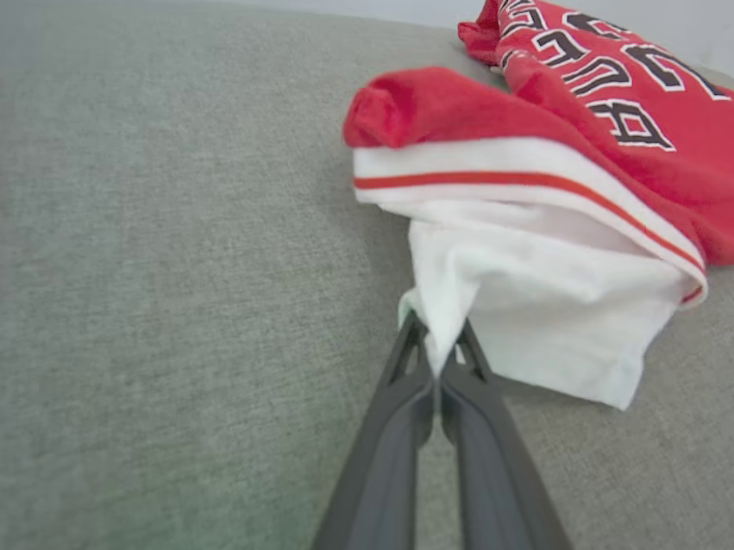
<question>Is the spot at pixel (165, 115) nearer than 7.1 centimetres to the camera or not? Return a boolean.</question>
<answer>false</answer>
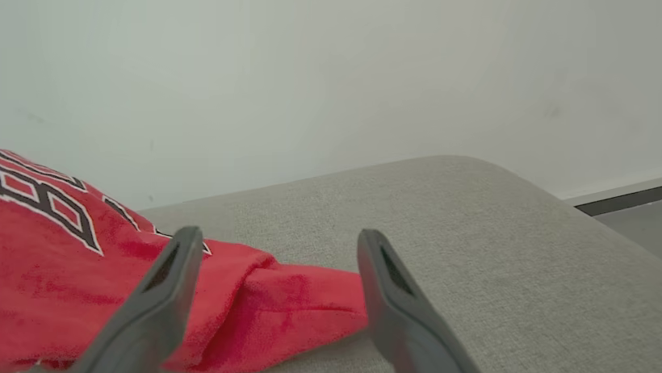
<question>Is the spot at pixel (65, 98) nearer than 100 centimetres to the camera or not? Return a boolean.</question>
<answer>true</answer>
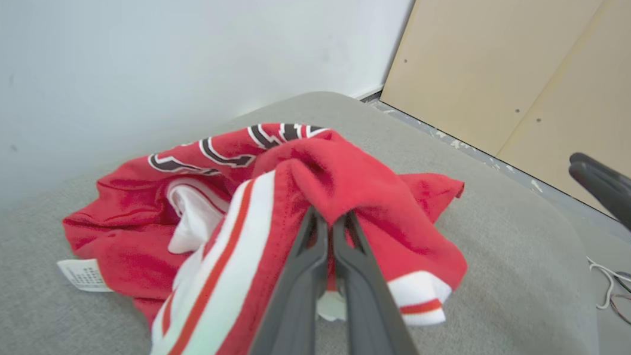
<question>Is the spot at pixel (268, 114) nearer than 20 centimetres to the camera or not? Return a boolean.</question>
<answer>false</answer>
